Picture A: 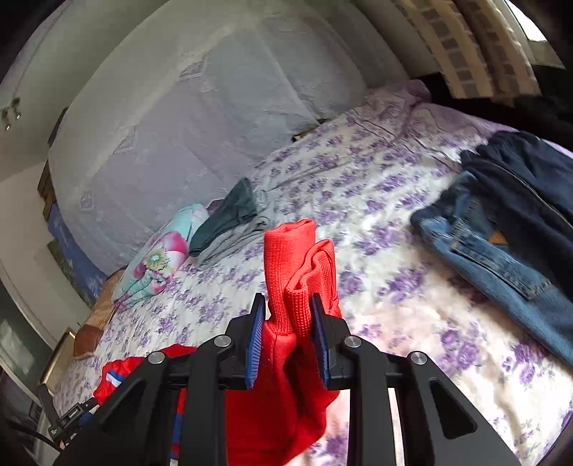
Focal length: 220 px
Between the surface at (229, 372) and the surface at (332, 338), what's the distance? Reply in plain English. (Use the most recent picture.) The distance separating the surface at (229, 372) and the surface at (332, 338) is roughly 4.2 centimeters.
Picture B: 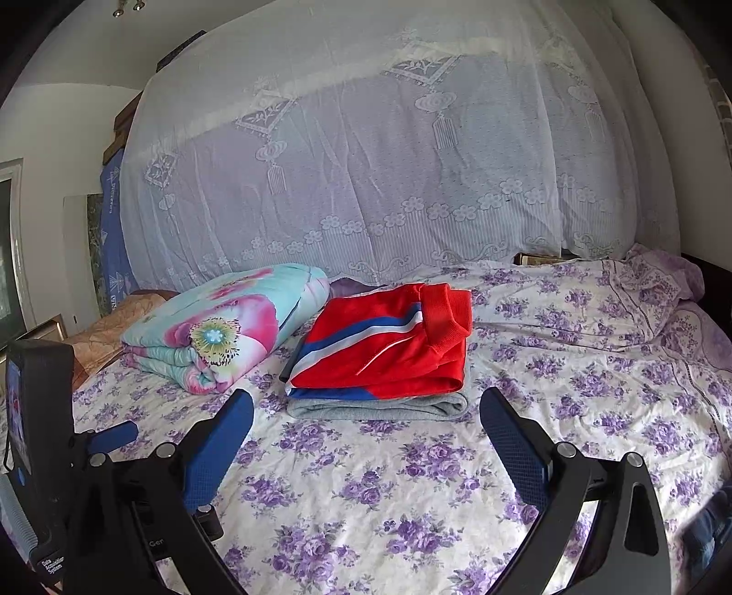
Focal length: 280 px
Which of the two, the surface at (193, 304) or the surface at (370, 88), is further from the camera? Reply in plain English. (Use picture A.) Of the surface at (193, 304) and the surface at (370, 88), the one sitting further away is the surface at (370, 88).
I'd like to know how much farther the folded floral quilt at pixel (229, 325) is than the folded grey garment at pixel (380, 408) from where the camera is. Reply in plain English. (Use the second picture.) The front-to-back separation from the folded grey garment at pixel (380, 408) back to the folded floral quilt at pixel (229, 325) is 8.7 centimeters.
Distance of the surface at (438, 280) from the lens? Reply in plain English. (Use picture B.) The distance between the lens and the surface at (438, 280) is 57.9 centimeters.
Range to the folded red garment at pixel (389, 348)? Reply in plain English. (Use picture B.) In camera coordinates, the folded red garment at pixel (389, 348) has a depth of 33.4 centimeters.
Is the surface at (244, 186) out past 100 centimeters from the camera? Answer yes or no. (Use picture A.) No.
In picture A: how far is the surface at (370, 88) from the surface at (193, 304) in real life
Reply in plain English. The distance from the surface at (193, 304) to the surface at (370, 88) is 89.3 centimeters.
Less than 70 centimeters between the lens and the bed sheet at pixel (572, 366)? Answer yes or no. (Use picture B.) Yes.
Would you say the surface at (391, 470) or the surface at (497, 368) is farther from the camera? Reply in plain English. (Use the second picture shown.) Measured from the camera, the farther of the surface at (391, 470) and the surface at (497, 368) is the surface at (497, 368).
